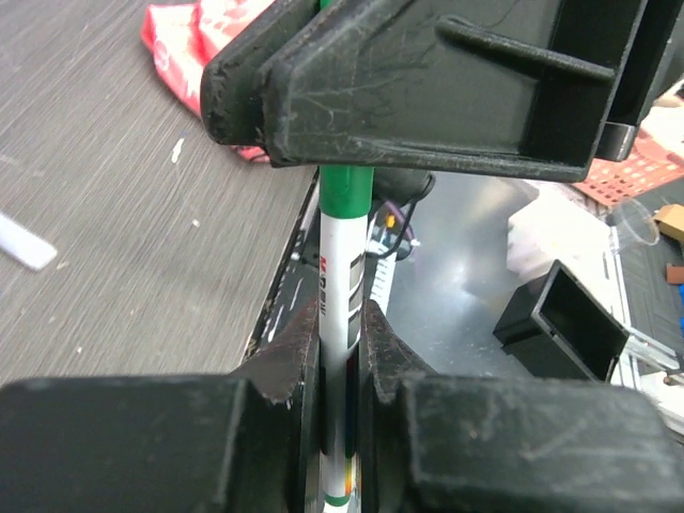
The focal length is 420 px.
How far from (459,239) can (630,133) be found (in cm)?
51.3

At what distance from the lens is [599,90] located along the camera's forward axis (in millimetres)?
89

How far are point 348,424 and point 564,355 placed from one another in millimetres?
452

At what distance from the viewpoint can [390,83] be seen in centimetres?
6.2

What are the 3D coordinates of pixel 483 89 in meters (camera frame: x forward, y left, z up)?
(0.079, -0.027, 0.032)

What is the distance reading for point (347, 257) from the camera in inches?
3.64

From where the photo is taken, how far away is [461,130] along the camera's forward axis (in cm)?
7.8

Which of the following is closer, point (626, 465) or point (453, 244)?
point (626, 465)

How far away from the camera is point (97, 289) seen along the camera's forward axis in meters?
0.364

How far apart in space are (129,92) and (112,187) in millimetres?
128

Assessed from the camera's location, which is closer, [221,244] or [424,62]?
[424,62]

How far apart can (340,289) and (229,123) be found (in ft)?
0.144

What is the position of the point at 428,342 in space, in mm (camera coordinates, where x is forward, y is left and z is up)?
(501, -102, -101)

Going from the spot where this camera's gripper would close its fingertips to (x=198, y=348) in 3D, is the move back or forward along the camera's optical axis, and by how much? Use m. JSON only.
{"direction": "forward", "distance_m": 0.233}

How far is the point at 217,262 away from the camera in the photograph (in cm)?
42.6

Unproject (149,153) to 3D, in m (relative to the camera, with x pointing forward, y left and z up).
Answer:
(0.443, 0.205, 0.112)

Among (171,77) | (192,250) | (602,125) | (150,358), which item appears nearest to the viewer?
(602,125)

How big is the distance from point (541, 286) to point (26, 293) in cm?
54.5

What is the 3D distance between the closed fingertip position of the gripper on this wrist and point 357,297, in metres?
0.051

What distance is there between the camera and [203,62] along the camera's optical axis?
47.9 centimetres

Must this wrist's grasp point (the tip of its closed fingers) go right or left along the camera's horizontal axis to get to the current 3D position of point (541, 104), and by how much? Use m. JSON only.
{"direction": "right", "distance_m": 0.048}

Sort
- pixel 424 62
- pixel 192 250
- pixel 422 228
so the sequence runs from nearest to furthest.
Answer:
pixel 424 62 < pixel 192 250 < pixel 422 228

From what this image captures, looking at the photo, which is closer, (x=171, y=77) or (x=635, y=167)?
(x=171, y=77)

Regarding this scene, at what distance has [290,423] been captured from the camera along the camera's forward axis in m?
0.064

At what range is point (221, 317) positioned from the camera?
1.326 feet

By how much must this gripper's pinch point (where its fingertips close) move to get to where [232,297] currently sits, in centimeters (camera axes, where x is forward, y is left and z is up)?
(26.9, 10.7, -2.2)

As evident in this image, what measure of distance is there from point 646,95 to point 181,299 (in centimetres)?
37.9
